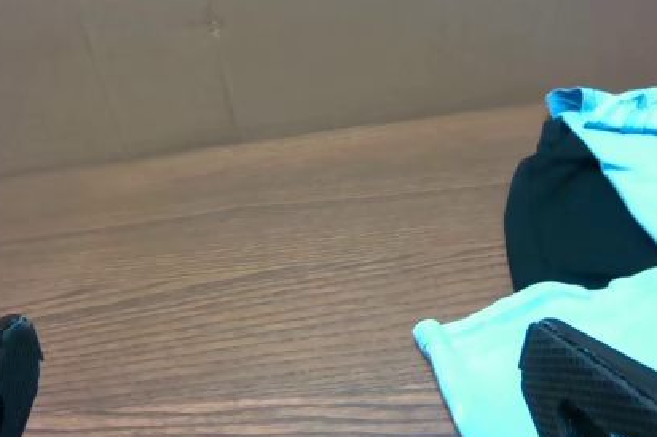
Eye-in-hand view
Could you work out how far sideways the hand must move to line up with the blue cloth seen at (651, 316)?
Right: 21.3 cm
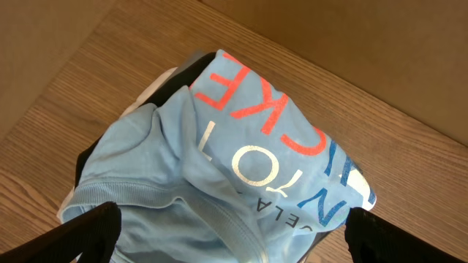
Could you work out how far sideways the hand must move to line up with the blue cloth seen at (229, 181)?
Left: 0.3 cm
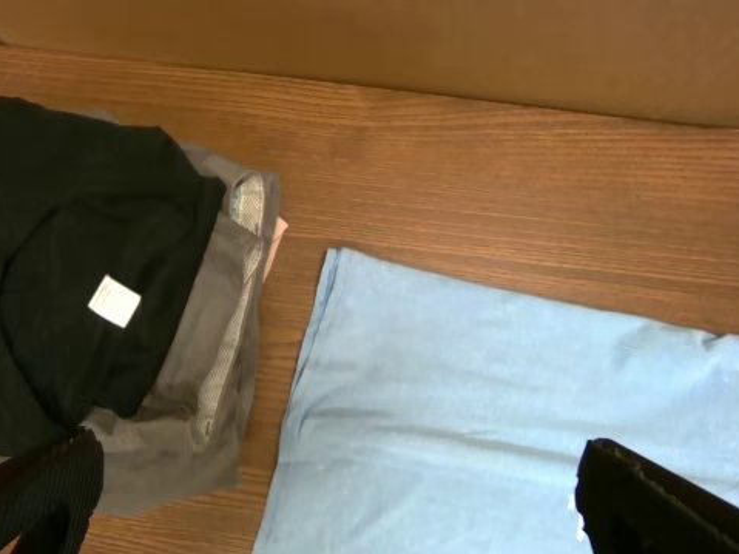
Could you work out how far sideways the hand must move to line up with the small white tag seen at (116, 300)?
Left: 16.3 cm
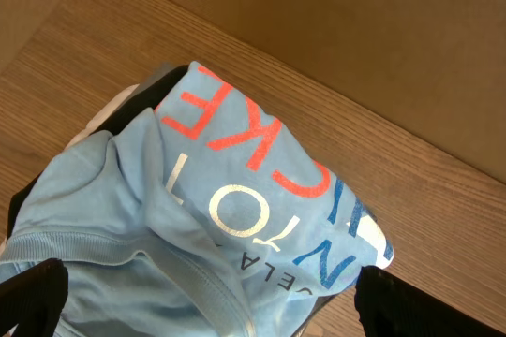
Could you work out how far sideways the hand must move to line up with the blue cloth seen at (205, 229)?
Left: 0.4 cm
